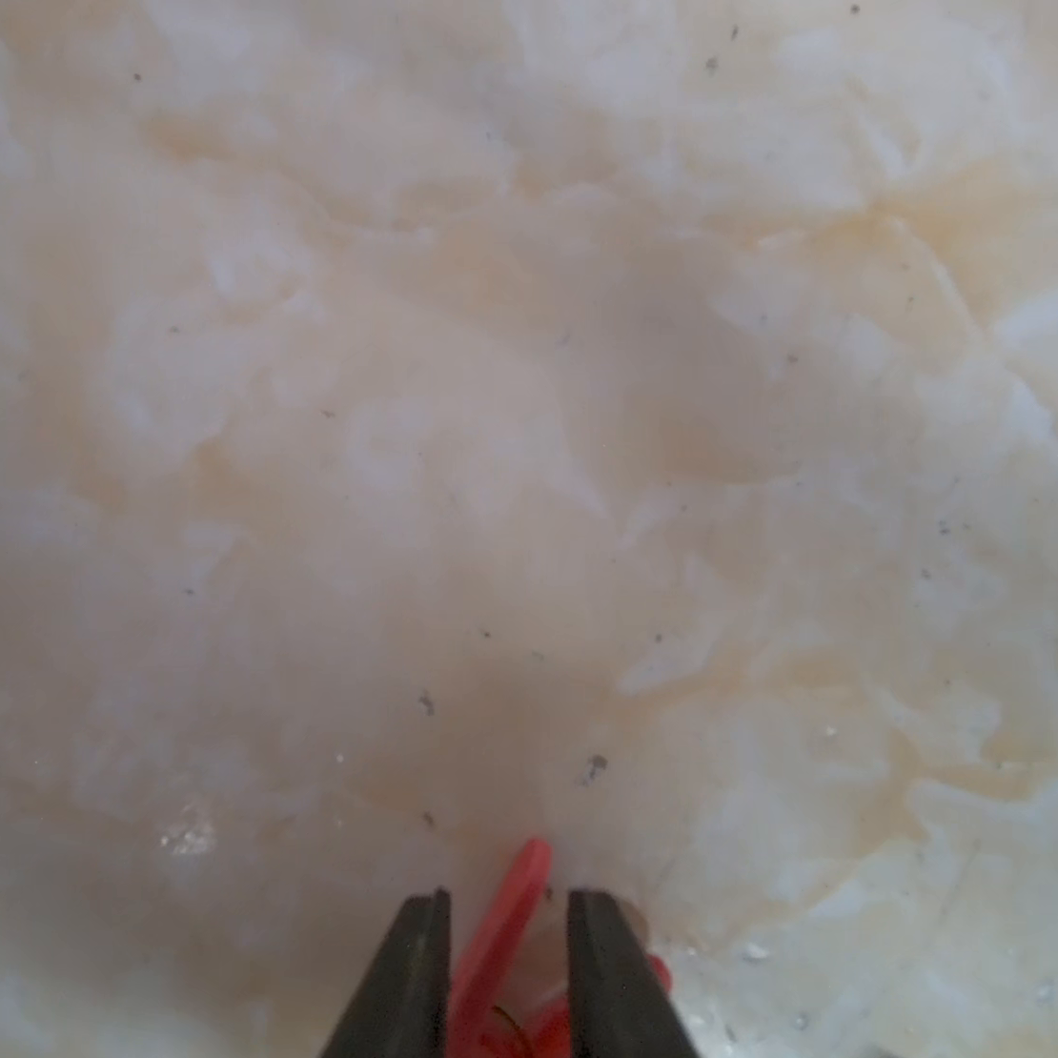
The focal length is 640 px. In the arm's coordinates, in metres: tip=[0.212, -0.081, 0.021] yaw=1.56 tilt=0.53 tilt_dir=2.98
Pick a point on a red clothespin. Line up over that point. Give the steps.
Red clothespin: at (505, 932)
Where the gripper would land: (496, 882)
Offset right in the picture ≈ 0.001 m
Offset up in the picture ≈ -0.007 m
Picture right, in the arm's axes = (cos(yaw), sin(yaw)) = (cos(1.56), sin(1.56)) = (0.011, 1.000)
Picture up, in the arm's axes = (-sin(yaw), cos(yaw)) = (-1.000, 0.011)
Move = offset right · picture right + offset up · picture up = 0.001 · (0.011, 1.000) + (-0.007) · (-1.000, 0.011) = (0.007, 0.001) m
New position = tip + move = (0.212, -0.081) + (0.007, 0.001) = (0.219, -0.080) m
Distance to move = √(0.007² + 0.001²) = 0.007 m
Lined up to begin with (within 0.02 m)? 0.007 < 0.02, so yes
